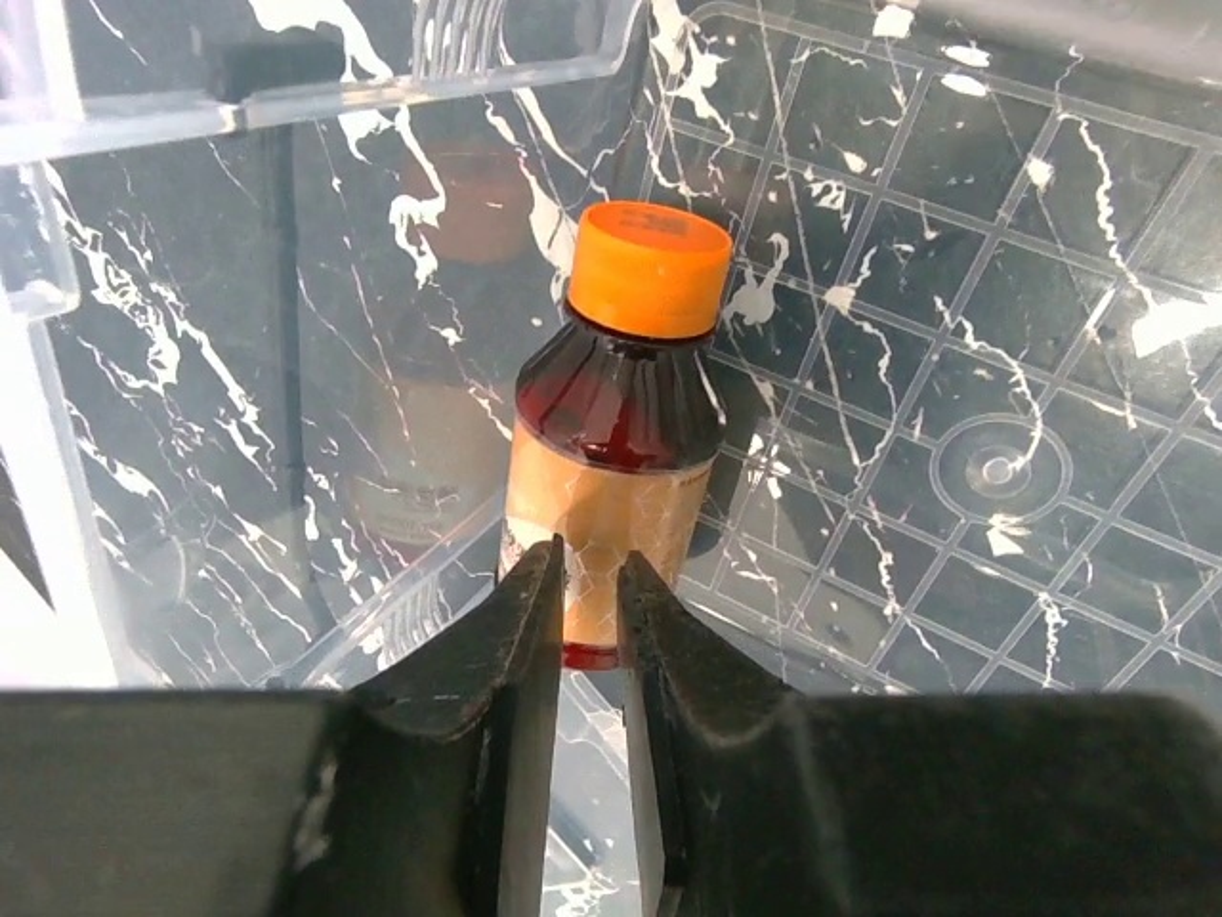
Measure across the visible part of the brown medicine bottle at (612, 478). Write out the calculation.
Physical size ~ 9.9 cm
Endpoints: (595, 667), (637, 203)
Size in the image = sqrt((637 - 595)**2 + (667 - 203)**2) = 466 px
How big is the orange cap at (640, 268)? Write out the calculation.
Physical size ~ 2.7 cm
Endpoints: (575, 252), (721, 288)
Size in the image = sqrt((721 - 575)**2 + (288 - 252)**2) = 150 px
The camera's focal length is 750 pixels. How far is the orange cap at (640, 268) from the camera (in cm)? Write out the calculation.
Depth = focal length * physical size / size in the image = 750 * 2.7 / 150 = 13.5 cm
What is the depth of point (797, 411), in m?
0.17
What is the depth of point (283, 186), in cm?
20.4
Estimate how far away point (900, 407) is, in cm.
15.7
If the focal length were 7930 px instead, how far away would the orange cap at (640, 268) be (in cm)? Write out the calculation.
Depth = focal length * physical size / size in the image = 7930 * 2.7 / 150 = 142.7 cm
